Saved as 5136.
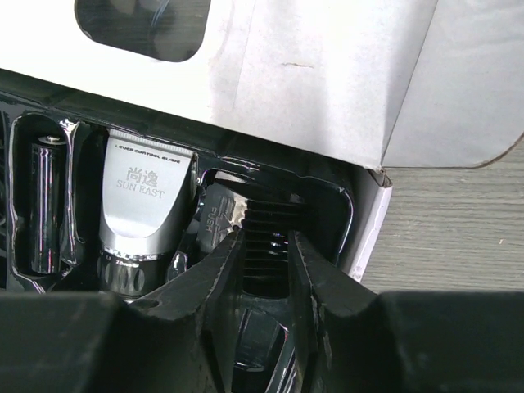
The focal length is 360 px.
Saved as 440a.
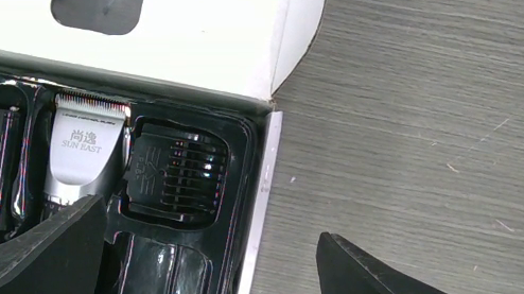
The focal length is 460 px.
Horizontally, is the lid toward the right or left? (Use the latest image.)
left
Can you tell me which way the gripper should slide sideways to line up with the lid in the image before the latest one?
right
